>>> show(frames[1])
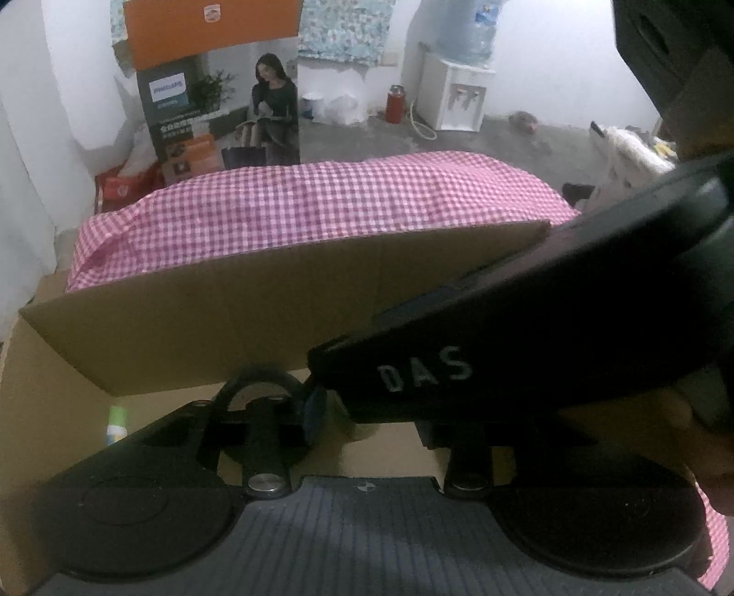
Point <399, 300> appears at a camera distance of 20 centimeters.
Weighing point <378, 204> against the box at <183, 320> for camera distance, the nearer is the box at <183, 320>.
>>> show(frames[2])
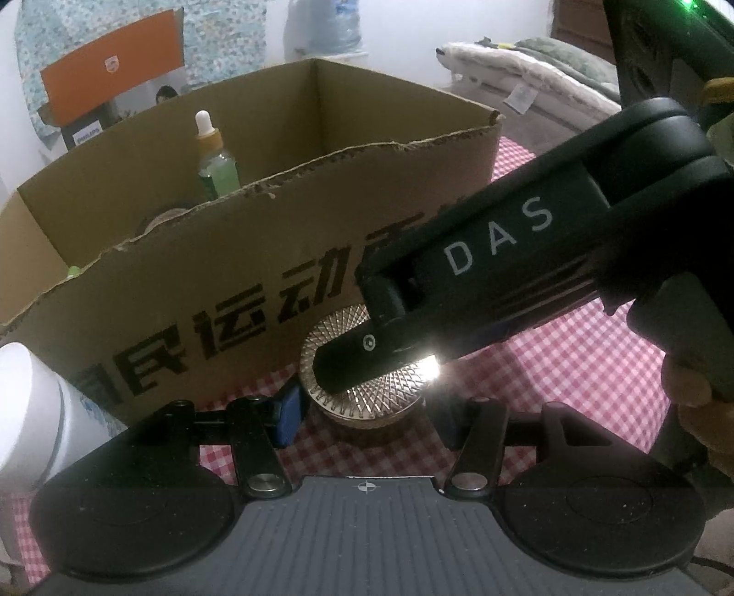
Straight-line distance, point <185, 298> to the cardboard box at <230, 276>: 2 centimeters.
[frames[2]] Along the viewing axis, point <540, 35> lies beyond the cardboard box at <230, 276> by 184 centimeters.
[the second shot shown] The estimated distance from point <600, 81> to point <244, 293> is 87 centimeters.
